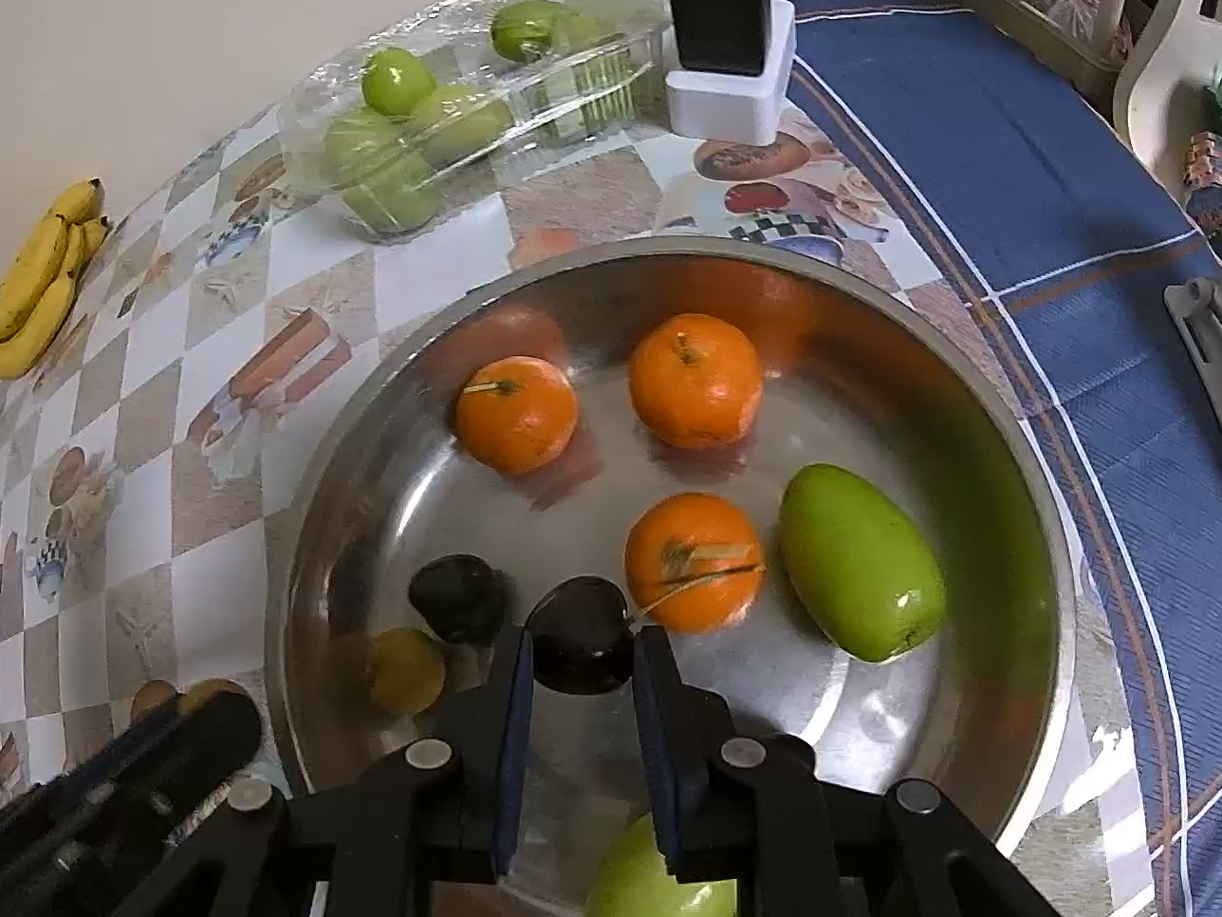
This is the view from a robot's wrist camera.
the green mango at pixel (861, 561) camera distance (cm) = 12.7
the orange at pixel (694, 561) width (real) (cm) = 3.6
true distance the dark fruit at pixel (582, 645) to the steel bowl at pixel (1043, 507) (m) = 0.126
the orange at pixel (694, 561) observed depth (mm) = 139
